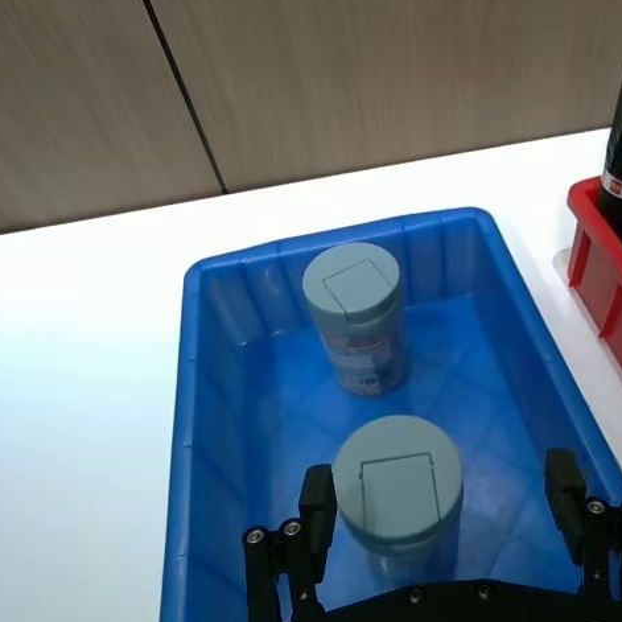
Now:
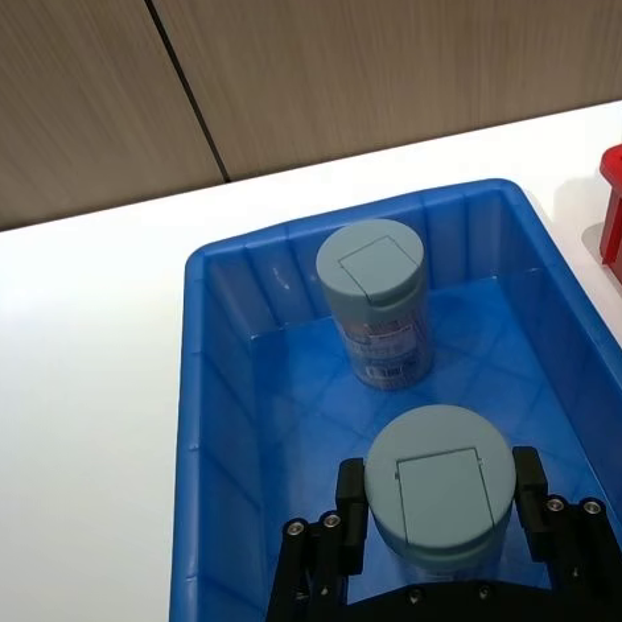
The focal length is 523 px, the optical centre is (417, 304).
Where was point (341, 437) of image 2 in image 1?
[320, 439]
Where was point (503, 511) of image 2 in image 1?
[449, 509]
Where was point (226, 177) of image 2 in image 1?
[224, 189]
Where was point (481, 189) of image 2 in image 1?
[456, 216]
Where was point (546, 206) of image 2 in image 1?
[522, 230]
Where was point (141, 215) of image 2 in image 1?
[143, 223]
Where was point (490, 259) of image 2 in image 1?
[465, 279]
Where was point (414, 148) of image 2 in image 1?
[402, 168]
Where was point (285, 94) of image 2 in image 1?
[283, 115]
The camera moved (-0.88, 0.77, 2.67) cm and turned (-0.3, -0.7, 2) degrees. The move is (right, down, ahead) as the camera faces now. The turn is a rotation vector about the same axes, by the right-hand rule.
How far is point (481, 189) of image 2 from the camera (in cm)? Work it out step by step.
Same point in image 1: (456, 216)
Lens distortion: small
Corrected for the turn = (456, 216) rotated by (0.3, 0.7, -2) degrees = (459, 212)
Parallax in y = 212 − 189 = 23 px
Pixels from centre = 212 − 304 = -92 px
Depth = (focal length × move down − pixels from centre × move ahead) ÷ parallax = (523 × 0.77 − (-92) × 2.67) ÷ 23 = (402.71 − (-245.64)) ÷ 23 = 648.35 ÷ 23 = 28.2 cm
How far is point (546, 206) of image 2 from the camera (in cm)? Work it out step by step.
Same point in image 1: (522, 230)
Lens distortion: small
Corrected for the turn = (522, 230) rotated by (0.3, 0.7, -2) degrees = (526, 223)
Parallax in x = 526 − 546 = -20 px
Pixels from centre = 526 − 417 = 109 px
Depth = (focal length × move right − pixels from centre × move ahead) ÷ parallax = (523 × (-0.88) − 109 × 2.67) ÷ (-20) = (-460.24 − 291.03) ÷ (-20) = -751.27 ÷ (-20) = 37.6 cm
